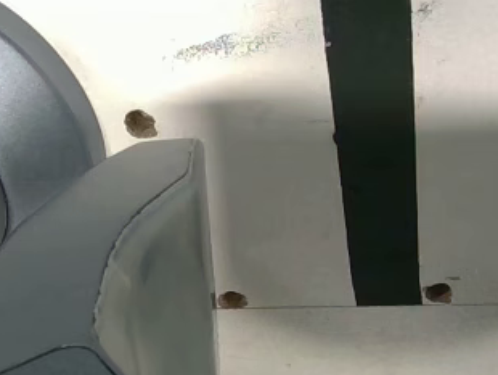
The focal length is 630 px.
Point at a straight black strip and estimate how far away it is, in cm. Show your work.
Pixel: (370, 58)
Edge pixels: (326, 62), (411, 57)
Span in pixels = √((411 - 326)² + (62 - 57)²) = 85 px
Real span ≈ 2.0 cm
Depth = focal length × real span / span in pixels = 630 × 2.0 / 85 = 14.8 cm
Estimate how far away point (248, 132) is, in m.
0.170
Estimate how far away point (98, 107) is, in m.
0.173
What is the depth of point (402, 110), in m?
0.158
